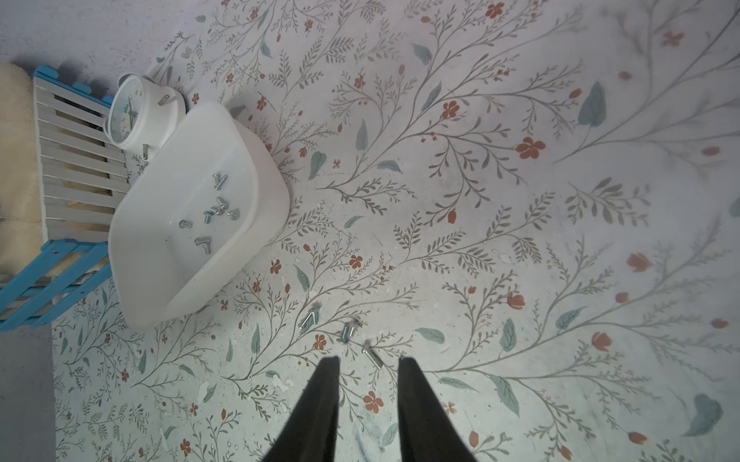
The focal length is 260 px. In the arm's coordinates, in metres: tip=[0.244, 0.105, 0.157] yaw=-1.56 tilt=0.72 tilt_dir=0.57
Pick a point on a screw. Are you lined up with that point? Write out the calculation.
Screw: at (368, 352)
Where the gripper would land if it went straight down: (438, 309)
Gap right in the image ≈ -0.064 m
Gap up in the image ≈ -0.040 m
Image right, in the arm's axes = (cos(yaw), sin(yaw)) = (cos(-1.56), sin(-1.56)) = (0.011, -1.000)
Image up, in the arm's axes = (-sin(yaw), cos(yaw)) = (1.000, 0.011)
Move = gap right × image right + gap up × image up = -0.064 × (0.011, -1.000) + (-0.040) × (1.000, 0.011) = (-0.041, 0.064) m
New position = tip + move = (0.244, 0.105) + (-0.041, 0.064) = (0.203, 0.169) m
Length of the move = √((-0.041)² + 0.064²) = 0.076 m
Lined up (within 0.02 m)? 0.076 ≥ 0.02, so no
